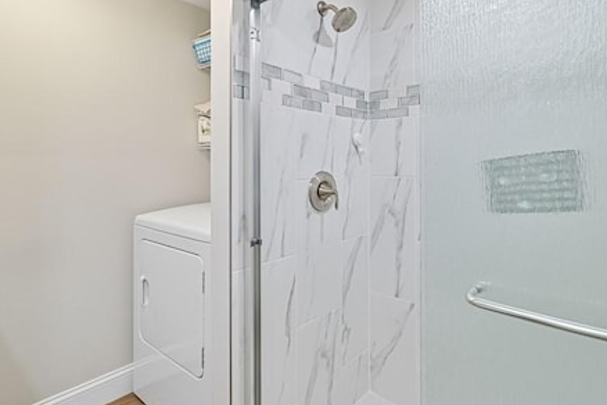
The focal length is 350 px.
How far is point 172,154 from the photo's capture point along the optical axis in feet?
7.07

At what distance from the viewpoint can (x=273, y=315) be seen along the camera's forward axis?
1514mm

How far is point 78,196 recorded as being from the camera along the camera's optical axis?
6.08 feet

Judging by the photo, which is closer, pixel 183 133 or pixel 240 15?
pixel 240 15

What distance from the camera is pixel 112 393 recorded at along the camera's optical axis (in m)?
2.02

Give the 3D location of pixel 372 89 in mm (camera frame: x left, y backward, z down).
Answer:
(-398, -1905, -649)

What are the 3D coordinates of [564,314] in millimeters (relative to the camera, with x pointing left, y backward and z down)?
(-576, -742, 242)

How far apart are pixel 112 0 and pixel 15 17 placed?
44cm

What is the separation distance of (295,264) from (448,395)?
0.79 m

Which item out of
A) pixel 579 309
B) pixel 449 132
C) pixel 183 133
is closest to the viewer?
pixel 579 309

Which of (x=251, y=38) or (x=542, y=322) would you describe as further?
(x=251, y=38)

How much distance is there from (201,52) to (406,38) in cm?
118

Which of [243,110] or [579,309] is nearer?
[579,309]

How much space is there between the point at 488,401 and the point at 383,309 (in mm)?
1096

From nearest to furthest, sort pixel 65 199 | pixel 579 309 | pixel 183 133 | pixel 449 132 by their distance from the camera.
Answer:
1. pixel 579 309
2. pixel 449 132
3. pixel 65 199
4. pixel 183 133

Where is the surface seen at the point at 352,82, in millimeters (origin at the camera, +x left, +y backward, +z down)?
(-272, -1808, -651)

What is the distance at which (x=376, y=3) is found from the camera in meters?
1.85

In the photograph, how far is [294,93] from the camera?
1.52 meters

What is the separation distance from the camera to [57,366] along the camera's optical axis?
1.85 meters

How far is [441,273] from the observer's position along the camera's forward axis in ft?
3.08

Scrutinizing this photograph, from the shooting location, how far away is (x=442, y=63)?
2.83ft

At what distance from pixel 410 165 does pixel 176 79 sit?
57.6 inches

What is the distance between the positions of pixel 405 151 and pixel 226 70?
997 mm
